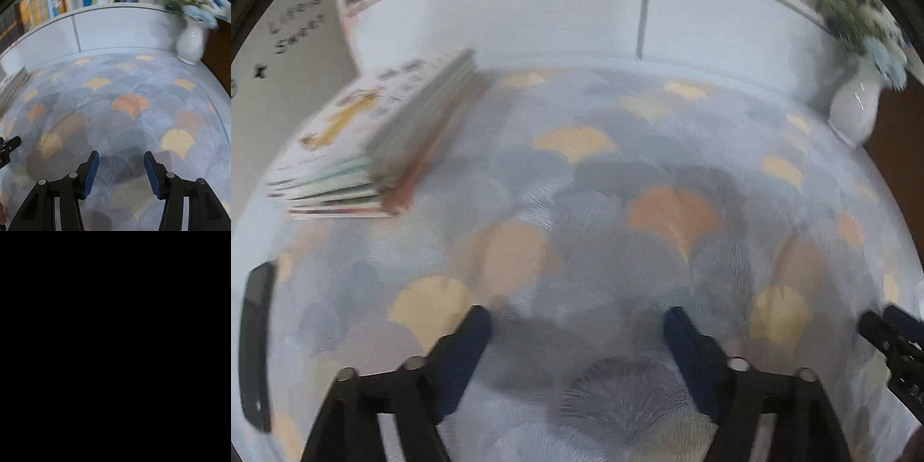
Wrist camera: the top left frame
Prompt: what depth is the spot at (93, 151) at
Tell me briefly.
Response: Somewhere near 117 mm.

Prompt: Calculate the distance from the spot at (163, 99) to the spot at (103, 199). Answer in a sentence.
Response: That's roughly 187 mm.

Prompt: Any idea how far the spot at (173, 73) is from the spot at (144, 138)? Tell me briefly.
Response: About 201 mm apart.

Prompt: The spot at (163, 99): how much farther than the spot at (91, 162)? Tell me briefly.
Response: 95 mm more distance.

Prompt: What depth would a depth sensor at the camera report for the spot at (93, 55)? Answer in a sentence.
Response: The camera is 331 mm from the spot at (93, 55).

